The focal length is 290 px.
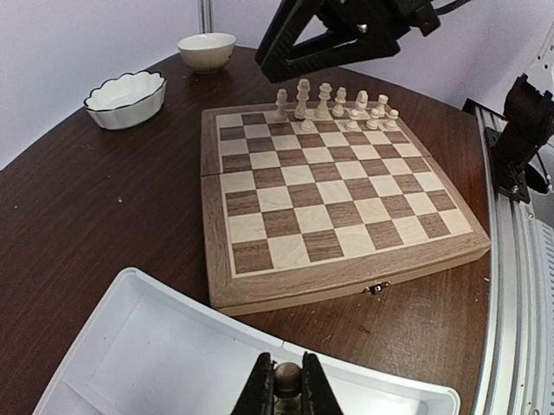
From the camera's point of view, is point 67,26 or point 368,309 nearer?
point 368,309

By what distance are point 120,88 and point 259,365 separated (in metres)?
0.526

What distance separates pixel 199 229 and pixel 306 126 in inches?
7.22

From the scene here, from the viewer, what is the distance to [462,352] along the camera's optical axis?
0.209 meters

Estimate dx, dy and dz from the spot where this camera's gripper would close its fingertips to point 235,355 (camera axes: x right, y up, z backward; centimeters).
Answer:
(-3.9, -5.3, -10.9)

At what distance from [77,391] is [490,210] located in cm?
47.9

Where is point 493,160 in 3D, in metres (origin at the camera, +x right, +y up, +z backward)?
(0.339, 0.091, -0.384)

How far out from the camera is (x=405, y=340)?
21.9 cm

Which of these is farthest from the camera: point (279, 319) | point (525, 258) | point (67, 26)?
point (67, 26)

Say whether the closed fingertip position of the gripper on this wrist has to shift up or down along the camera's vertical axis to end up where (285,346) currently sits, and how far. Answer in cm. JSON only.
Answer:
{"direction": "down", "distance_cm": 3.1}

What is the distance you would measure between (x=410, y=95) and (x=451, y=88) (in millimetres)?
135

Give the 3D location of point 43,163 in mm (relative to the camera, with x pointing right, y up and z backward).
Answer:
(-372, 81, -337)

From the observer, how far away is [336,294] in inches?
9.34

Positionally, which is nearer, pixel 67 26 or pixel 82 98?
pixel 67 26

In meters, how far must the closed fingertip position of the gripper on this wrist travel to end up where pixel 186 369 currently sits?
0.139

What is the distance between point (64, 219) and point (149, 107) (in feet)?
0.686

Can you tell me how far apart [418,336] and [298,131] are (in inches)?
10.59

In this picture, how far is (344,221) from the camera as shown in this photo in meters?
0.266

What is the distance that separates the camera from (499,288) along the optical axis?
0.252 metres

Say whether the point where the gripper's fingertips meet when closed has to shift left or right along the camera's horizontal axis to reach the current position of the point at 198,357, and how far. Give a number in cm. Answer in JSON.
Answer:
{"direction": "left", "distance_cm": 6.7}

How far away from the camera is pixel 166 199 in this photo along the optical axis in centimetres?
30.4

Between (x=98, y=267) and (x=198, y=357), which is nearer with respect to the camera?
(x=198, y=357)

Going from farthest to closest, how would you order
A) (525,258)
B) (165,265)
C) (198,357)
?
(525,258) > (165,265) > (198,357)

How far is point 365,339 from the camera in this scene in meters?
0.220

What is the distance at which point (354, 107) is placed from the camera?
409 millimetres

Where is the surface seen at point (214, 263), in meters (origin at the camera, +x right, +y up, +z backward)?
(-0.058, -0.038, -0.230)

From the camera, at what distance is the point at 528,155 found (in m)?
0.339
